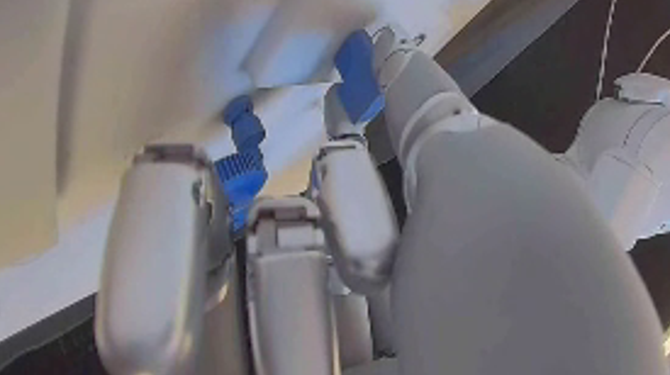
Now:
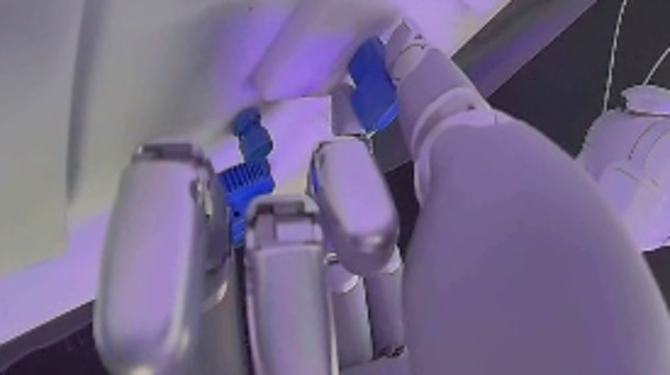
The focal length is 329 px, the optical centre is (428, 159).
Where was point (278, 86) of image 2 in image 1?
[271, 73]
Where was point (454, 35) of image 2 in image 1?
[447, 23]
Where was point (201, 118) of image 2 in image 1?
[193, 105]
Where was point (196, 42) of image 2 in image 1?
[187, 26]
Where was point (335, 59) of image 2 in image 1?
[326, 45]
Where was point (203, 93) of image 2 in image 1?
[195, 80]
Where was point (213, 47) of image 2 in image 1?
[204, 31]
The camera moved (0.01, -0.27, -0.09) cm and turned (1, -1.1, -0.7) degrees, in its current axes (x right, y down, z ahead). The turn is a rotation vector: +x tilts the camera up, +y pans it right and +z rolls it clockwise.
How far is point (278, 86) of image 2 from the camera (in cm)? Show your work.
In image 1: (271, 73)
Lens distortion: too large to triangulate
Depth by eye ≈ 11.5 cm
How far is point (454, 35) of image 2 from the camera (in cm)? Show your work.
In image 1: (447, 23)
Lens distortion: too large to triangulate
Depth by eye ≈ 21.5 cm
